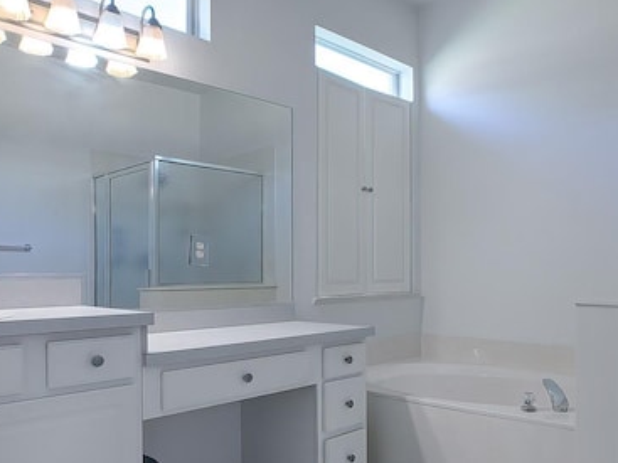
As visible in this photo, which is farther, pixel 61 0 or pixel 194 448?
pixel 194 448

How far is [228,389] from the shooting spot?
195 cm

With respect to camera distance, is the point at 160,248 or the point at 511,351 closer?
the point at 160,248

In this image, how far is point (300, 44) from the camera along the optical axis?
2.90 meters

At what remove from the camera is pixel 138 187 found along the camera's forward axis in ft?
7.64

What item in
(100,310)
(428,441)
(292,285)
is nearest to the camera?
(100,310)

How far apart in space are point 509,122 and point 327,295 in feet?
4.42

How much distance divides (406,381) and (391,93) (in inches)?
68.7

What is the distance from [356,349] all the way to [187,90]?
126cm

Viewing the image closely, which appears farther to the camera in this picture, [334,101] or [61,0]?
[334,101]

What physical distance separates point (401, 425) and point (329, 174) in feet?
4.28

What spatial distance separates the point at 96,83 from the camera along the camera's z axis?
2.26 meters

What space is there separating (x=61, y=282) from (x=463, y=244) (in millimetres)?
2069

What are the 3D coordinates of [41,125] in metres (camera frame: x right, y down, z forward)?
(-0.89, -0.35, 2.12)

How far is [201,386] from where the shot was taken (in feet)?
6.19

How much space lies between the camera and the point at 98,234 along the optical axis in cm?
218

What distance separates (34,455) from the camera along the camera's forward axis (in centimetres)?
153

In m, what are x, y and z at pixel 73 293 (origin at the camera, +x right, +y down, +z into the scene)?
(-0.81, 0.23, 2.10)

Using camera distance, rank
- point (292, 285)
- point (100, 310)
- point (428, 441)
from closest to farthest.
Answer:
1. point (100, 310)
2. point (428, 441)
3. point (292, 285)

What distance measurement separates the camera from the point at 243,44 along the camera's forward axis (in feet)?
8.73

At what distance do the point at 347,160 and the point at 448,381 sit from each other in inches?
50.8

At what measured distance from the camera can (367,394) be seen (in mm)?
2596

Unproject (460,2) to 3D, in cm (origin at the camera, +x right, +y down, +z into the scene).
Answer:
(87, -129, 334)
